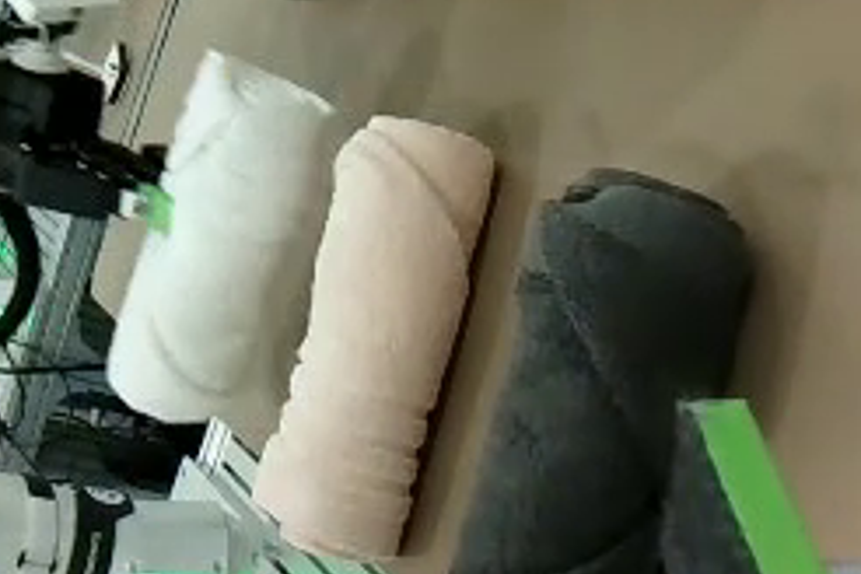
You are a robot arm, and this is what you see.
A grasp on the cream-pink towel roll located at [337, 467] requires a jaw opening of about 2.7 in.
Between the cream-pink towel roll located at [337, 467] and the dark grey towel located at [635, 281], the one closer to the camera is the dark grey towel.
